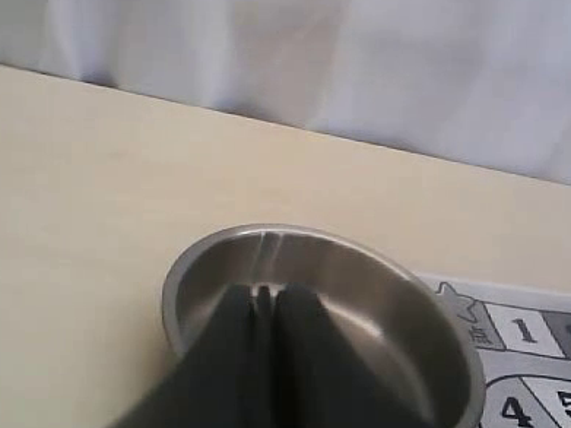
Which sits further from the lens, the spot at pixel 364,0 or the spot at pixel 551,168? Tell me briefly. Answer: It would be the spot at pixel 551,168.
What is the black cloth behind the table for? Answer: The cloth is white, not black; its purpose isn't clear.
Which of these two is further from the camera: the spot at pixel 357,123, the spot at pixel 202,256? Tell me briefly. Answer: The farther one is the spot at pixel 357,123.
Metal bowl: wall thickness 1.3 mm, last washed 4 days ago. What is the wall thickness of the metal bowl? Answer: 1.3 mm
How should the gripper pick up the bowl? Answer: Pinch its rim gently and keep it level.
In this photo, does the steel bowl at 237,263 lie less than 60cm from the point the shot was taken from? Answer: yes
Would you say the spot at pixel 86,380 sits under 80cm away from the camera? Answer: yes
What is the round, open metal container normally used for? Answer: It is normally used for holding or mixing food or other small items.
